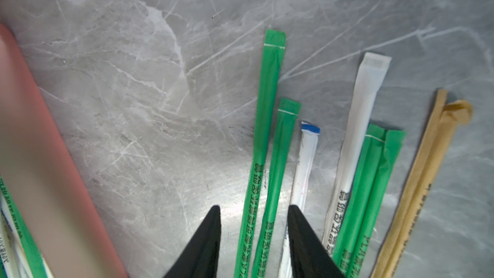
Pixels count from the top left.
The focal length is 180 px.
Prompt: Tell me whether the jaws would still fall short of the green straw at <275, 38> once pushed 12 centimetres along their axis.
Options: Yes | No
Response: No

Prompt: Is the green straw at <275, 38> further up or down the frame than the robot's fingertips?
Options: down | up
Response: up

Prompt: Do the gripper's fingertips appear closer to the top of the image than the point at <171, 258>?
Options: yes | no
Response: yes

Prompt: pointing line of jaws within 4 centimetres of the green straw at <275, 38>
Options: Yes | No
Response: No

